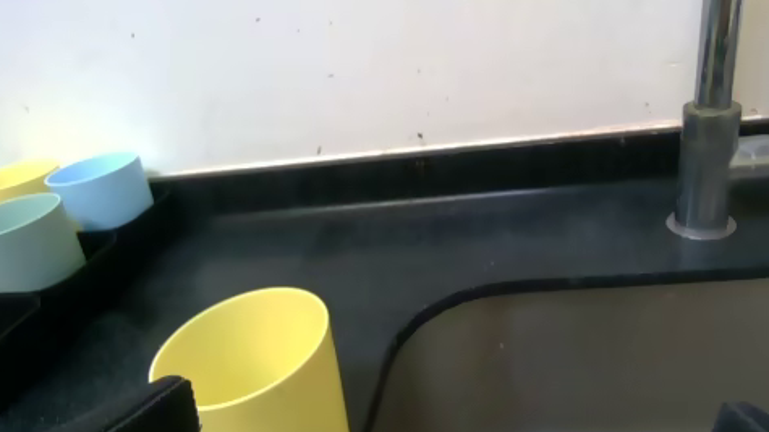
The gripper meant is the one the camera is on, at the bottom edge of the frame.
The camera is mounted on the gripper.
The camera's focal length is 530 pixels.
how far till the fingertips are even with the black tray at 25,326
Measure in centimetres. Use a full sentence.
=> The approach-axis offset between the TCP and the black tray at 25,326 is 20.7 cm.
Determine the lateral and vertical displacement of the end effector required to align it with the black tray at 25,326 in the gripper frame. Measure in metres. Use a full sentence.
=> Aligning the claw with the black tray at 25,326 in the gripper frame takes 0.293 m to the left and 0.148 m down.
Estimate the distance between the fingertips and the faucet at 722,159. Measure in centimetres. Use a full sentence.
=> Measured at the fingertips, my distance to the faucet at 722,159 is 34.3 cm.
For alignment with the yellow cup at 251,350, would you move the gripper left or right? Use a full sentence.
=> Horizontally, the yellow cup at 251,350 is offset from the gripper to the left.
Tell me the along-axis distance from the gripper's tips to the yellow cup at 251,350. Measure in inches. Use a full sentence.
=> The approach-axis offset between the TCP and the yellow cup at 251,350 is 5.4 in.
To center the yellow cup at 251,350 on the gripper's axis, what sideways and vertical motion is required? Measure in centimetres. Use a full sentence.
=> The alignment correction needed for the yellow cup at 251,350 in the gripper frame is 10.5 cm to the left and 10.4 cm down.
